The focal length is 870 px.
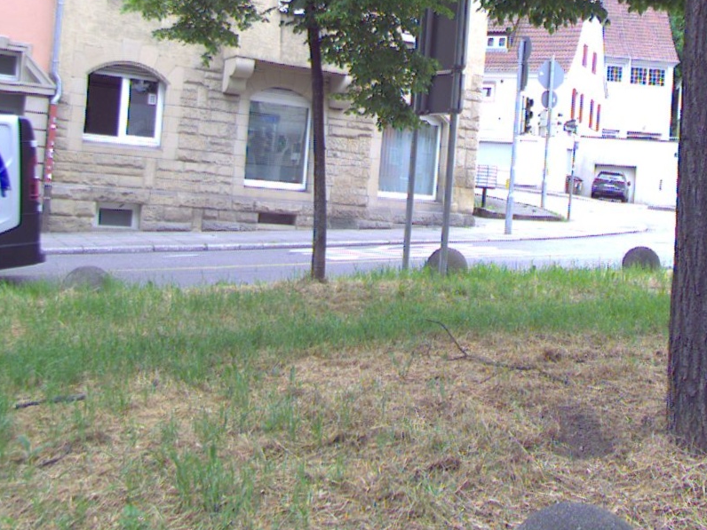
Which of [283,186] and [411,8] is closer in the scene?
[411,8]

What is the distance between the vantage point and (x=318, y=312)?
263 inches

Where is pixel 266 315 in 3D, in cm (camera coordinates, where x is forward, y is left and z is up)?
(639, 63, -35)

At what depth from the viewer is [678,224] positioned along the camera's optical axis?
401cm

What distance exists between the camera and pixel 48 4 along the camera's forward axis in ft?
54.3

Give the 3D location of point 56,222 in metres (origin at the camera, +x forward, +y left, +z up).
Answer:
(9.93, 3.33, 0.47)

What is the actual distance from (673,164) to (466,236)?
45.0 ft

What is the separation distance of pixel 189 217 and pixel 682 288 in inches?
595

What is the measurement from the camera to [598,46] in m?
51.8

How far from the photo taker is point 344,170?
1985cm

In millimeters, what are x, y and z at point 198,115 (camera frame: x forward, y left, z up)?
(18105, 3217, 2996)

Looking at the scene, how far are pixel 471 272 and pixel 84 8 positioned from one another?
10870 millimetres

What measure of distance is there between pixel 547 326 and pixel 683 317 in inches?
87.2

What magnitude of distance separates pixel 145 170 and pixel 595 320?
13.0 meters

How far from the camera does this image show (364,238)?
17453mm

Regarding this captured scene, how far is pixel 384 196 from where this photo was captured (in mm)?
20515

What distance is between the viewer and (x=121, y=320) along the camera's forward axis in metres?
5.94

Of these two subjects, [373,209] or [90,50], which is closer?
[90,50]

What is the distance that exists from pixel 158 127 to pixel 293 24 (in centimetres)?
998

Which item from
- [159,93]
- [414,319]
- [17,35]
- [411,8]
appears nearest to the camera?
[414,319]

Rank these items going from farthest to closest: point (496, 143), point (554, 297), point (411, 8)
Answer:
1. point (496, 143)
2. point (411, 8)
3. point (554, 297)

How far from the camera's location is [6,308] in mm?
6633

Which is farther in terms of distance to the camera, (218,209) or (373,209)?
(373,209)
